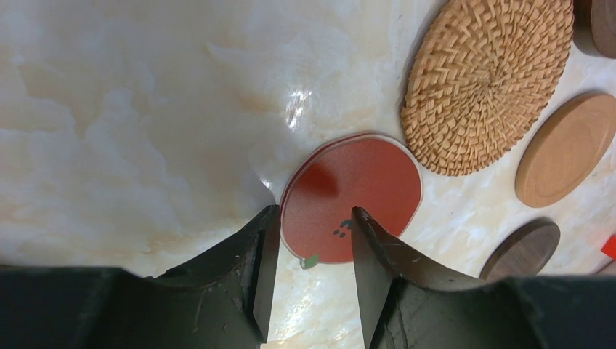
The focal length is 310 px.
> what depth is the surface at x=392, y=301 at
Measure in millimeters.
Its depth is about 69 millimeters.
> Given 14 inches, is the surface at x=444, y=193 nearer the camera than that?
Yes.
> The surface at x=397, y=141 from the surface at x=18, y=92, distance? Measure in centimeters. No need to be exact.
roughly 15 centimeters
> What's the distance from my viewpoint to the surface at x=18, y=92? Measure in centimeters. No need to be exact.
It's 9 centimeters away.
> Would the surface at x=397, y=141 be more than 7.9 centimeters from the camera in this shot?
Yes.
